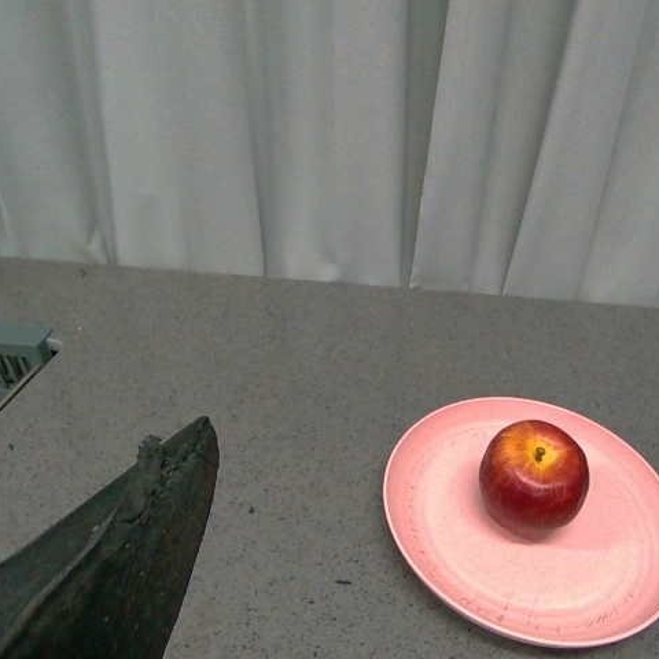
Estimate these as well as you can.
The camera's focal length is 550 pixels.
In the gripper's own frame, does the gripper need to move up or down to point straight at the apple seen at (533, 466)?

Down.

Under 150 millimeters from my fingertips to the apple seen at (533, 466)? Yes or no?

No.

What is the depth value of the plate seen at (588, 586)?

~382 millimeters.

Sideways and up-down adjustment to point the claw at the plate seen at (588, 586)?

129 millimeters to the right / 275 millimeters down.

